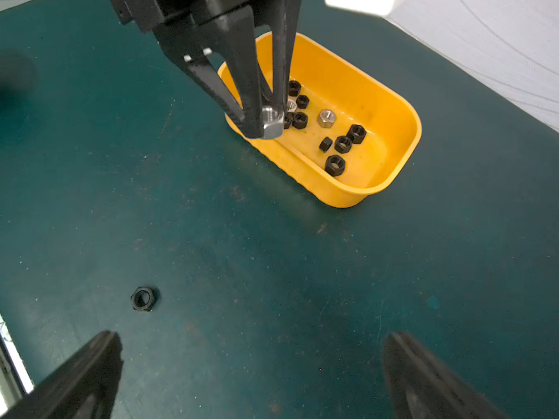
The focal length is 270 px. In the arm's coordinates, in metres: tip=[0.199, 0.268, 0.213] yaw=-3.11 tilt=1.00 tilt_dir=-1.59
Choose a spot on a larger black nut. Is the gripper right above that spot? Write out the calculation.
Larger black nut: at (341, 142)
Going straight down, the gripper lands at: (232, 361)
Error right in the picture ≈ 0.148 m
Error up in the picture ≈ 0.256 m
Picture right, in the arm's axes = (cos(yaw), sin(yaw)) = (cos(-3.11), sin(-3.11)) = (-1.000, -0.032)
Picture up, in the arm's axes = (-sin(yaw), cos(yaw)) = (0.032, -1.000)
Move = error right · picture right + error up · picture up = 0.148 · (-1.000, -0.032) + 0.256 · (0.032, -1.000) = (-0.140, -0.261) m
Target = tip + move = (0.199, 0.268) + (-0.140, -0.261) = (0.059, 0.007) m
Distance to move = √((-0.140)² + (-0.261)²) = 0.296 m
Lined up (within 0.02 m)? 0.296 ≥ 0.02, so no
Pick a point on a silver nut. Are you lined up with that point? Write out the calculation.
Silver nut: at (270, 115)
Going straight down, the gripper lands at: (232, 361)
Error right in the picture ≈ 0.017 m
Error up in the picture ≈ 0.142 m
Picture right, in the arm's axes = (cos(yaw), sin(yaw)) = (cos(-3.11), sin(-3.11)) = (-1.000, -0.032)
Picture up, in the arm's axes = (-sin(yaw), cos(yaw)) = (0.032, -1.000)
Move = error right · picture right + error up · picture up = 0.017 · (-1.000, -0.032) + 0.142 · (0.032, -1.000) = (-0.012, -0.143) m
Target = tip + move = (0.199, 0.268) + (-0.012, -0.143) = (0.187, 0.125) m
Distance to move = √((-0.012)² + (-0.143)²) = 0.144 m
Lined up (within 0.02 m)? 0.144 ≥ 0.02, so no
